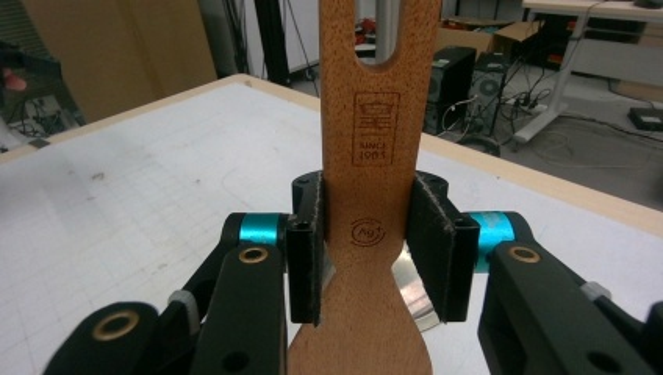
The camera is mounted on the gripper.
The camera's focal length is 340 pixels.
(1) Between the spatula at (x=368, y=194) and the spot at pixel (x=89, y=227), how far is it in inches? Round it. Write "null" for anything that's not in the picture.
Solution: 16 in
